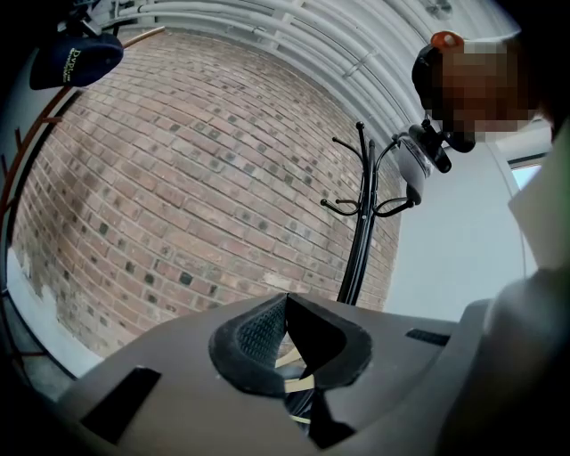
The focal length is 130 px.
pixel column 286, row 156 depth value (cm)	57
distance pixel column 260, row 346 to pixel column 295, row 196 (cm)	55
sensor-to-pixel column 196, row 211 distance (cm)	41
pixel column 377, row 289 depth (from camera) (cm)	82
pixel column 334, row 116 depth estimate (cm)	78
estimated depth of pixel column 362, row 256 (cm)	31
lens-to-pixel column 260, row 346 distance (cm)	7
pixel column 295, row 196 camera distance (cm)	58
